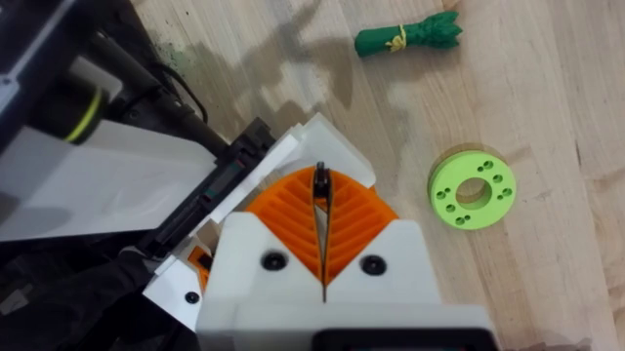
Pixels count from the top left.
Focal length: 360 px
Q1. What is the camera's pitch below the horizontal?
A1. 71°.

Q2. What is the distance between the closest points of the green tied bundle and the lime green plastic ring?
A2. 10.7 centimeters.

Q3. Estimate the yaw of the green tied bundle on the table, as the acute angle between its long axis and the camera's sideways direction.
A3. 10°.

